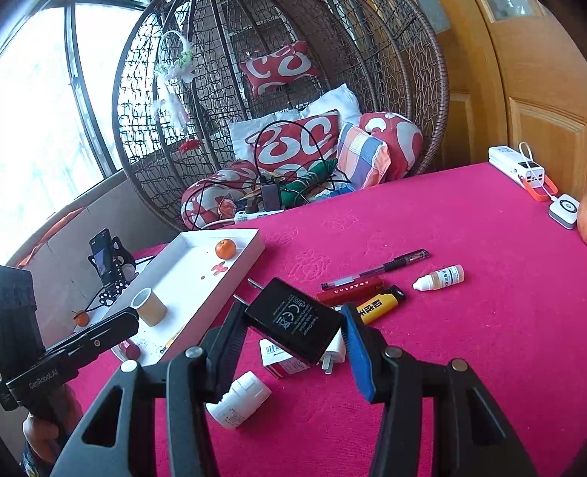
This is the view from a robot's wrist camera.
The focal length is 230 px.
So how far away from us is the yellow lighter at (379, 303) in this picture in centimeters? 22.6 cm
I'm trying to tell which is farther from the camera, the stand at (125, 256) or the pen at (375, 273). the stand
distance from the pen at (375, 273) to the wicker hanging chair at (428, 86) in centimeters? 53.6 cm
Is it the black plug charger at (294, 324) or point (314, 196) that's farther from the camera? point (314, 196)
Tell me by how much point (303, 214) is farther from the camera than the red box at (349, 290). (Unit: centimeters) 22.6 cm
